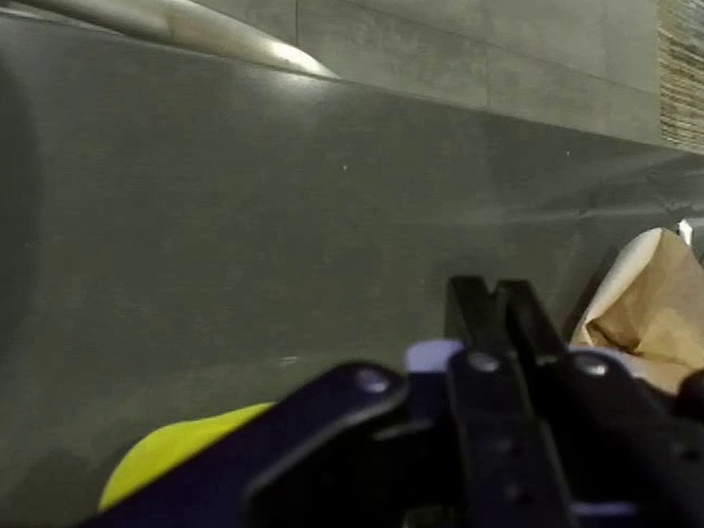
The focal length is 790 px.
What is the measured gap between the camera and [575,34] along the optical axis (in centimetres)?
216.0

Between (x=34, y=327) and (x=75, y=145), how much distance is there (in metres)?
0.056

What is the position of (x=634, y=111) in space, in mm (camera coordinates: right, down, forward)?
(869, -470, 2414)

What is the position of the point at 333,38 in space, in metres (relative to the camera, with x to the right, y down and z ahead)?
(-0.035, -0.428, 1.488)

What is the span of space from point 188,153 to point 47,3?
108mm

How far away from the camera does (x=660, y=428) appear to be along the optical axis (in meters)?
0.102

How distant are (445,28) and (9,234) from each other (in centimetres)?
162.3

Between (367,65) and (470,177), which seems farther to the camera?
(367,65)

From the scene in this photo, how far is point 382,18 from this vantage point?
1.589m

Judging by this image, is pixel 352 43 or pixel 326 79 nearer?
pixel 326 79

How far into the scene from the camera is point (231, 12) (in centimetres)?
132.0

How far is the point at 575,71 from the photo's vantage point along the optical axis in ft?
7.071

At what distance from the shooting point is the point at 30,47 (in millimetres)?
231

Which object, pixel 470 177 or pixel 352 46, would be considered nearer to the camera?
pixel 470 177

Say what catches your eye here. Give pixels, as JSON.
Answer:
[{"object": "container", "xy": [162, 456]}]

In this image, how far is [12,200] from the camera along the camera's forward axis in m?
0.228

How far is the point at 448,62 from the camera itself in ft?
5.726

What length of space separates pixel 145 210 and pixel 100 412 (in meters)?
0.066
